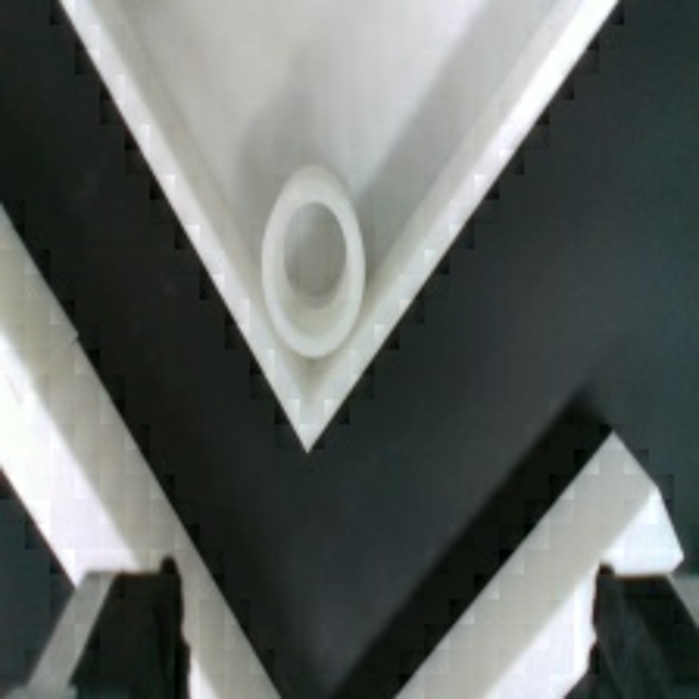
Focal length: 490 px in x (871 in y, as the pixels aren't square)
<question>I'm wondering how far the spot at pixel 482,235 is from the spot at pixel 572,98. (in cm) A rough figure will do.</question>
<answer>4 centimetres</answer>
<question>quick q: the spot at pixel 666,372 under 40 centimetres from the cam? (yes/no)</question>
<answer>yes</answer>
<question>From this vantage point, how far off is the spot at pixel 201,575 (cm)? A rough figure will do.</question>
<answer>19 centimetres</answer>
